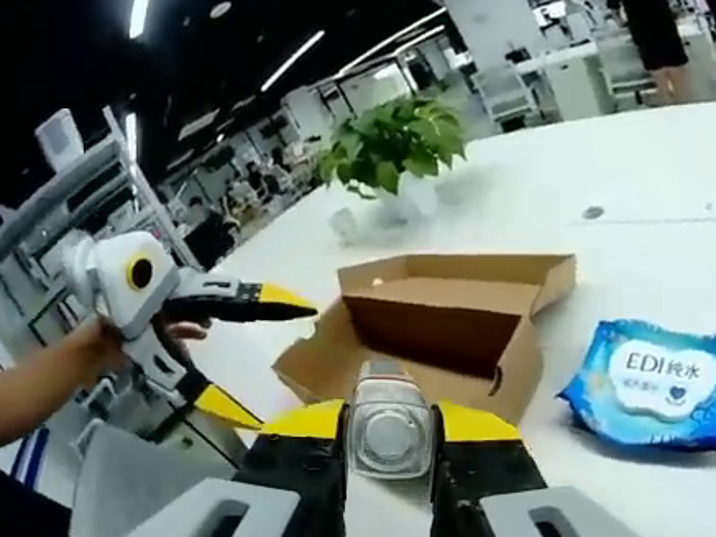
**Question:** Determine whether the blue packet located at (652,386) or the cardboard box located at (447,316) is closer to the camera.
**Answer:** the blue packet

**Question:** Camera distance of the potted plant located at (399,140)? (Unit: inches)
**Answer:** 29.9in

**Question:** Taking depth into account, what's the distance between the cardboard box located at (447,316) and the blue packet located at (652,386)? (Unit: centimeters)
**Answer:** 23.0cm

